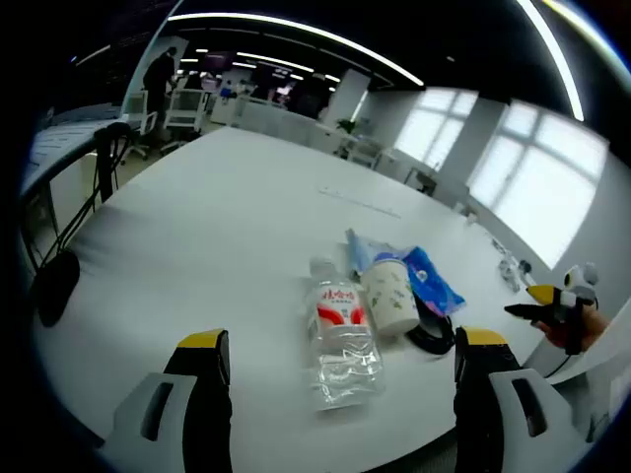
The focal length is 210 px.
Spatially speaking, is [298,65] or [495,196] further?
[298,65]

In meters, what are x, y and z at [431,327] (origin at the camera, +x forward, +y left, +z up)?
(0.288, -0.151, -0.134)

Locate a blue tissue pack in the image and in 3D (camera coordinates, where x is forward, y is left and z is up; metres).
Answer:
(429,279), at (0.320, -0.155, -0.061)

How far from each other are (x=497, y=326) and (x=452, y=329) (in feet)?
0.75

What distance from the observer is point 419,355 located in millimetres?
235

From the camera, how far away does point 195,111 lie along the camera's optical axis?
175.4 centimetres

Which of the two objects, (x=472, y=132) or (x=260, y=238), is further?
(x=472, y=132)

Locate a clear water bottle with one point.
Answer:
[340, 340]

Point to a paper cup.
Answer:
[390,296]

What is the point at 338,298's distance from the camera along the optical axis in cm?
19.2

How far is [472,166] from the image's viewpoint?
2395mm

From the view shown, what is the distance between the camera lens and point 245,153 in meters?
0.59

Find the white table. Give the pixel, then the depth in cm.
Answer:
(227, 207), 32.9 cm

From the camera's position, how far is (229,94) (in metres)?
3.45

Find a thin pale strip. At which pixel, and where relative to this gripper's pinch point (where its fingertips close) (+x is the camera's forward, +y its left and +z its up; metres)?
(360, 203), offset (0.481, -0.074, 0.165)

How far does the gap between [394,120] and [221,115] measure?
13.439 ft

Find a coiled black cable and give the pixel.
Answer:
(432, 337)

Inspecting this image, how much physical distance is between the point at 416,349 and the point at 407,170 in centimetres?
347.2

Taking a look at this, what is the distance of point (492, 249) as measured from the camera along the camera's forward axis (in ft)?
3.44

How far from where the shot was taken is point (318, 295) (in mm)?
196

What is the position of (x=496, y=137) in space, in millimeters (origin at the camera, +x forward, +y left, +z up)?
(1982, -2223, 1458)

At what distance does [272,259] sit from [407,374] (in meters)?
0.23

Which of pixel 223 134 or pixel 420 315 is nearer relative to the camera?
pixel 420 315
